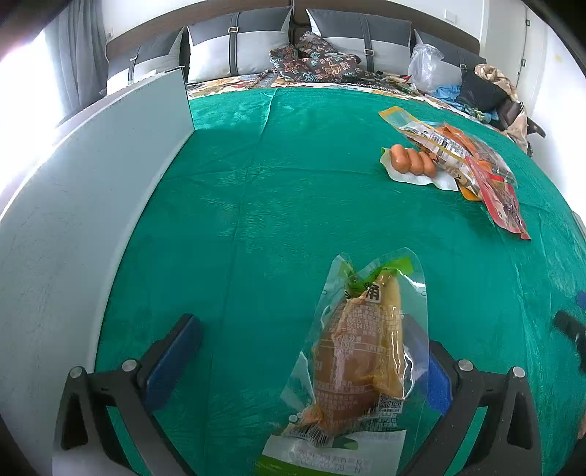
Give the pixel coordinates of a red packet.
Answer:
(502,198)

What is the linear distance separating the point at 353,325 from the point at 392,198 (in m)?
0.138

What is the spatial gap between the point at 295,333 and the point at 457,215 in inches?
7.20

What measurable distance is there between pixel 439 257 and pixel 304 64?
0.973m

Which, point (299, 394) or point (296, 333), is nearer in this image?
point (299, 394)

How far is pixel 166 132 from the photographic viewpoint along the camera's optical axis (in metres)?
0.202

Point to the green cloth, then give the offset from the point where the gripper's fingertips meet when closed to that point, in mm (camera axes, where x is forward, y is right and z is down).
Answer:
(293, 190), offset (60, -2, -86)

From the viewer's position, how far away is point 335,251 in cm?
15.2

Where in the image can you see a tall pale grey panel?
(92, 220)

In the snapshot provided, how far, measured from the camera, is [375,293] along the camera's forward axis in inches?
3.99

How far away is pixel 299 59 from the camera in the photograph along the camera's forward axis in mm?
725

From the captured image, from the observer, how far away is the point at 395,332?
87 mm

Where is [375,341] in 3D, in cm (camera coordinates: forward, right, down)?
(8.4, 3.3, 3.8)

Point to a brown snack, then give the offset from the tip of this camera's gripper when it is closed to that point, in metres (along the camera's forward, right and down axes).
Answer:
(359, 352), offset (-0.048, 0.026, 0.006)

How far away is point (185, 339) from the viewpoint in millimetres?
97

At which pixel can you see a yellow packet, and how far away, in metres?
[429, 136], 0.198 metres

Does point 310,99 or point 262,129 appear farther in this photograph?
point 310,99

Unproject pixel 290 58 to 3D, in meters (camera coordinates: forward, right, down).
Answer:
(0.730, -0.025, -0.841)

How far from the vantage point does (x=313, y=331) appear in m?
0.116

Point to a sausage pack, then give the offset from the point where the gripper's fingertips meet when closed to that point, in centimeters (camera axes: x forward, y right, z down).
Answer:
(414,165), offset (7.3, 12.5, -12.5)

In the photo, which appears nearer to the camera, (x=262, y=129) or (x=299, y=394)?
(x=299, y=394)

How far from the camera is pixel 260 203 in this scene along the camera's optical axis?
0.594 feet

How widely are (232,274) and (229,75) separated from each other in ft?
3.988
